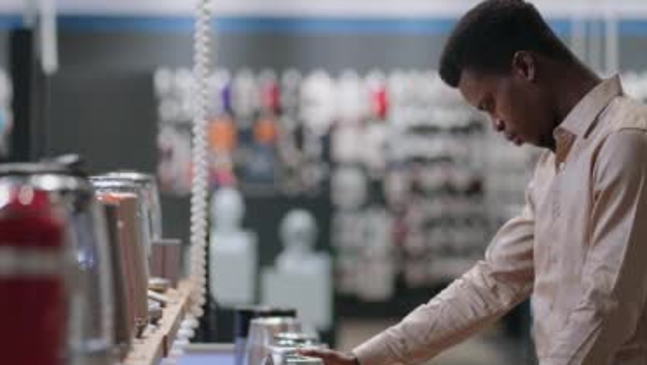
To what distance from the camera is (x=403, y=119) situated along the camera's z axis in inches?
530

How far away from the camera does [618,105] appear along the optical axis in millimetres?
2893

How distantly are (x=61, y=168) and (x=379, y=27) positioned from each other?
37.2 ft

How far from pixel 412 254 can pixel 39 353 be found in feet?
39.9

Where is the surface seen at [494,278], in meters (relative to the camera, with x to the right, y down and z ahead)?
(0.37, 0.21, 3.43)

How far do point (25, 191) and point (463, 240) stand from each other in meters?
12.1

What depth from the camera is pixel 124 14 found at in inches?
517

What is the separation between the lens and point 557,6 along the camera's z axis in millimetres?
13137

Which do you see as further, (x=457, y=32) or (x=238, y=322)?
(x=238, y=322)

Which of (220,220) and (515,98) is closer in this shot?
(515,98)

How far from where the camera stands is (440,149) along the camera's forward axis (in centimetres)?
1350

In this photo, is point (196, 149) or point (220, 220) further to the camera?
point (220, 220)

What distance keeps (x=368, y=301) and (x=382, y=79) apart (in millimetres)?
1894

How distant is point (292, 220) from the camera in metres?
11.6

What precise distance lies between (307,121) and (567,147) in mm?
10368

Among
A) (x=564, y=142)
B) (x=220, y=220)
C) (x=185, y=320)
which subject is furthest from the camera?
(x=220, y=220)

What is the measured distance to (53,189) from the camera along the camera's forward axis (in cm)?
182

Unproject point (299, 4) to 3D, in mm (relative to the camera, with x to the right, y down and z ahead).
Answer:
(-204, -1488, 13231)

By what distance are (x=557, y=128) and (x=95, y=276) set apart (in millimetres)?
1312

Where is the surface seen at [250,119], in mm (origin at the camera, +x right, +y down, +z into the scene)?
(-616, -528, 13295)

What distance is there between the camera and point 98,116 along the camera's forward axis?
808cm

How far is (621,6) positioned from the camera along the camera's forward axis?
43.8 ft

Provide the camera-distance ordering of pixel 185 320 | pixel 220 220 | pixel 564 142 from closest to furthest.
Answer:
pixel 564 142 → pixel 185 320 → pixel 220 220
